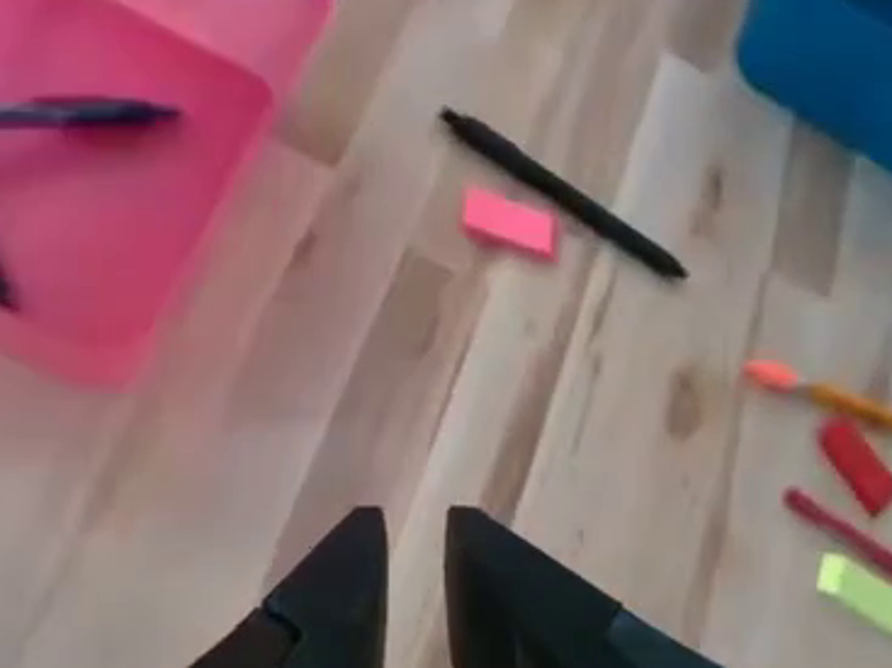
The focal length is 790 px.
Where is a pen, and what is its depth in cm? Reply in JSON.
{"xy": [492, 146], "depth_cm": 38.3}
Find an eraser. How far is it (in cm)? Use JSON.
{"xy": [504, 222], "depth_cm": 37.2}
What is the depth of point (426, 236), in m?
0.364
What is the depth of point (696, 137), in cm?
42.8
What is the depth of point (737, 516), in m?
0.366
